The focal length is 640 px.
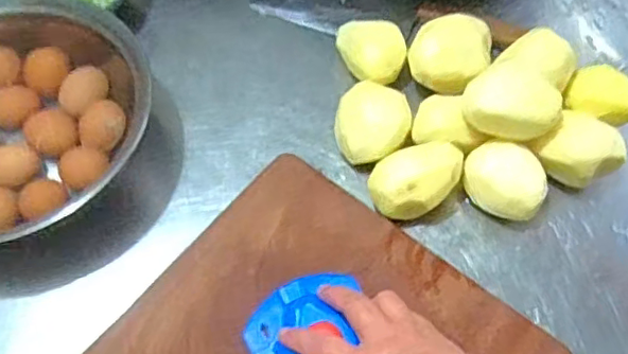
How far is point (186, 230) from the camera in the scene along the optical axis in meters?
0.638

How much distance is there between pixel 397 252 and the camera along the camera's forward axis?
0.573 m

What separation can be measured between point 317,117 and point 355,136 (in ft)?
0.247

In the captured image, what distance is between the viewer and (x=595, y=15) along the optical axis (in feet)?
2.480

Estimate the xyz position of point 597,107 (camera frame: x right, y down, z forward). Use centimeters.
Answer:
(28.5, -7.0, 62.6)

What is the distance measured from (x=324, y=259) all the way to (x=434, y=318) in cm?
11.0

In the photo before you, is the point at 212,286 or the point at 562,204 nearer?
the point at 212,286

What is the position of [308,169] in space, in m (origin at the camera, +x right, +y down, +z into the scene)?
(-0.005, -0.008, 0.615)

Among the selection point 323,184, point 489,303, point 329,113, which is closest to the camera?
point 489,303

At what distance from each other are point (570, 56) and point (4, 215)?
0.556 metres

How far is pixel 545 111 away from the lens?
57.3 cm

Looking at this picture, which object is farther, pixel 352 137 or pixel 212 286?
pixel 352 137

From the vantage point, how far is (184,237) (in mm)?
635

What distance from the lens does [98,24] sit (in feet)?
2.056

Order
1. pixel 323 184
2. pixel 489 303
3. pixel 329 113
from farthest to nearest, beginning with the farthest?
pixel 329 113 → pixel 323 184 → pixel 489 303

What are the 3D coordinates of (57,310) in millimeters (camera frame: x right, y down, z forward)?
(-233, 122, 598)

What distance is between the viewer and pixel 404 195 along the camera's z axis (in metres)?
0.586

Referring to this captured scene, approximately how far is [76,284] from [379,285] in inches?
11.11

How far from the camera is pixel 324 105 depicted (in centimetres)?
68.5

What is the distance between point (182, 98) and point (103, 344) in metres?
0.270

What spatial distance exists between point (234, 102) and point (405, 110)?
0.602ft

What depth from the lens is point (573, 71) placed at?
63.7 cm

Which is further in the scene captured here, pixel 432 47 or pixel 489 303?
pixel 432 47
